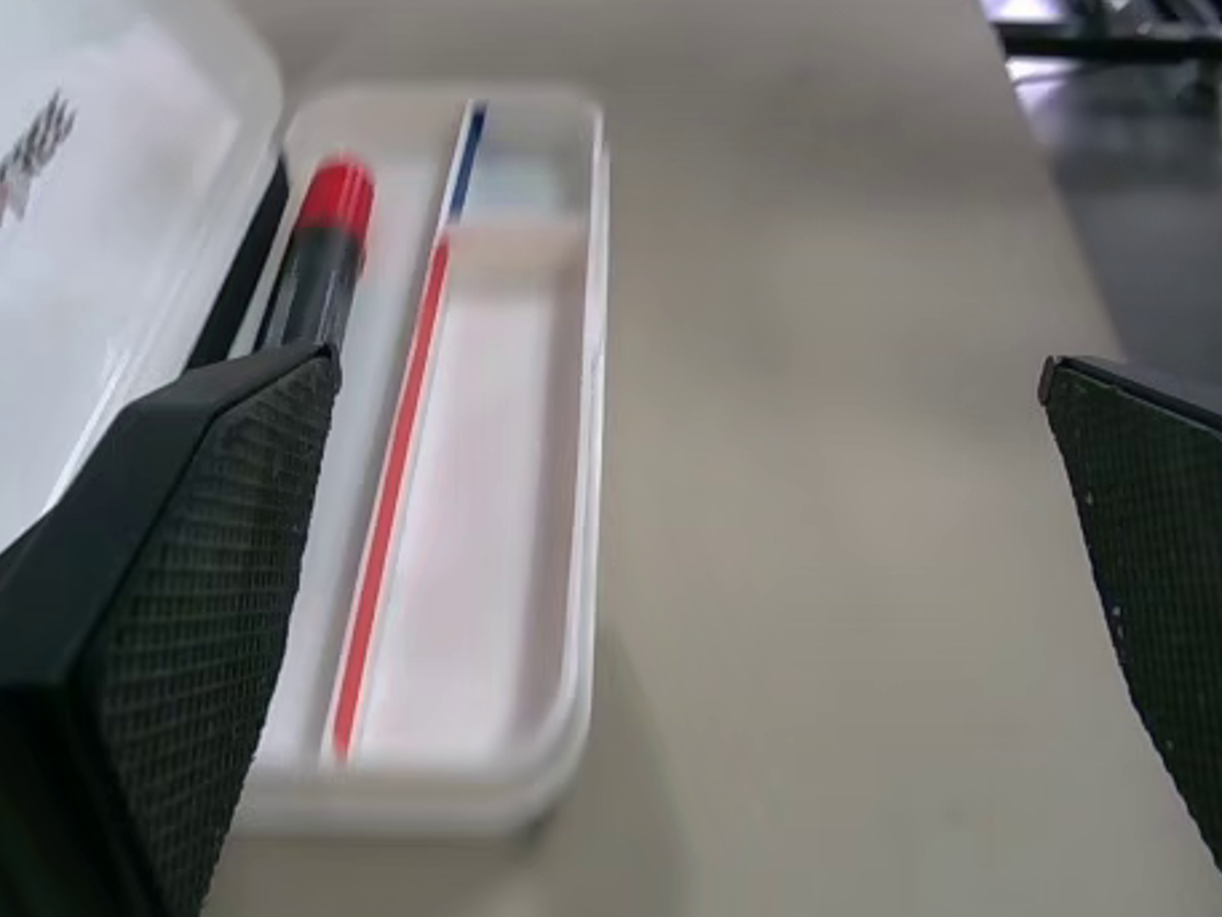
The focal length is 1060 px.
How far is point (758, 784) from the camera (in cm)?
17.2
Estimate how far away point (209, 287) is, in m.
0.245
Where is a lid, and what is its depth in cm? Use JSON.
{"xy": [22, 110], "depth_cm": 20.1}
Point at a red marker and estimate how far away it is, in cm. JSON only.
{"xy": [308, 311], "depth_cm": 24.5}
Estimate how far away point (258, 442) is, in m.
0.081
